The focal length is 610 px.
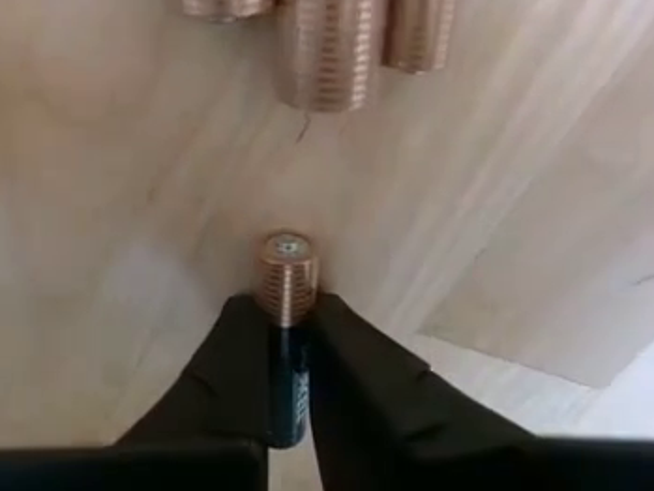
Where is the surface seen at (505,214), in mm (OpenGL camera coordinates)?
(29, 5, -106)

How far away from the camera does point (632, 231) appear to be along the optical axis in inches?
4.50

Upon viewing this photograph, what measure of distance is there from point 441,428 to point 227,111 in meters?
0.050

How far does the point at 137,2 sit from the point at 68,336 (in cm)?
5.6

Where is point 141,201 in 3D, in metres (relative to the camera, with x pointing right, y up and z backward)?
(-0.028, 0.007, -0.089)

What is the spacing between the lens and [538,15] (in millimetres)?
90

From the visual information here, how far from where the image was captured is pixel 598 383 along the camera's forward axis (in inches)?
5.25

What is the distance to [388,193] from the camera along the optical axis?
9.9cm

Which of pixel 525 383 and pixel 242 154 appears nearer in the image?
pixel 242 154

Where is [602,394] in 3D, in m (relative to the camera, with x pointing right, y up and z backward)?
(0.055, -0.030, -0.135)

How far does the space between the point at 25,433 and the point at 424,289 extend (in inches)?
3.06

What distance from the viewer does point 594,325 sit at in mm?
124

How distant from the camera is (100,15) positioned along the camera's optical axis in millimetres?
74

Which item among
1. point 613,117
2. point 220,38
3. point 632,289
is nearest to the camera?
point 220,38

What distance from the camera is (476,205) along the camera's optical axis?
0.104 m

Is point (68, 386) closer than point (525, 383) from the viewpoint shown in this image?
Yes

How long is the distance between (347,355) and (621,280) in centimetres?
6.2

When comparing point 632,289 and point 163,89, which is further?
point 632,289

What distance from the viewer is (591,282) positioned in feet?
0.388

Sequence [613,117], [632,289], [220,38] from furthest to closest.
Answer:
[632,289] > [613,117] > [220,38]

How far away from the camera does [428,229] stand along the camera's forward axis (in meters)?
0.104

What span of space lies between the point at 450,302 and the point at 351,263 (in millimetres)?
21
